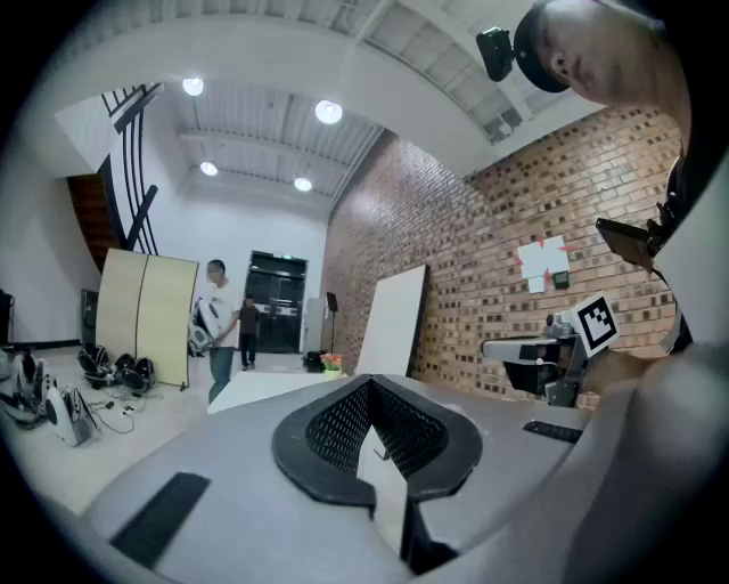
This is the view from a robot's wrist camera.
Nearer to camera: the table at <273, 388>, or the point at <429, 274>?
the table at <273, 388>

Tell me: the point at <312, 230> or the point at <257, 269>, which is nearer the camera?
the point at <257, 269>

